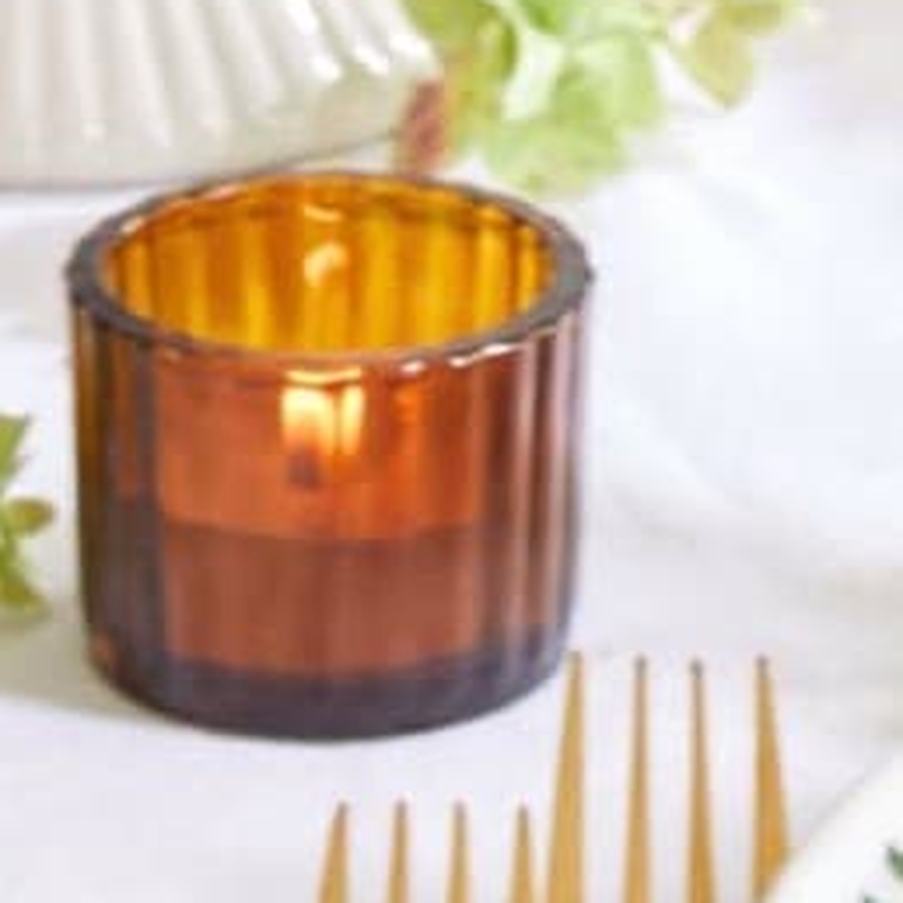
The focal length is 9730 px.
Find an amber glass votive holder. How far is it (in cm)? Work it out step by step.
Location: (327, 449)
Opposite edges: (306, 729), (348, 176)
Size in pixels = sqrt((348 - 306)^2 + (729 - 176)^2) = 555 px
True size ≈ 6.2 cm
Distance from the camera = focal length * true size / size in pixels = 9730 * 6.2 / 555 = 108.7 cm
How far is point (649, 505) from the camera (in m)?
1.15
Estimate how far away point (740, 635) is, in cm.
111.5
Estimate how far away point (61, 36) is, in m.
1.25
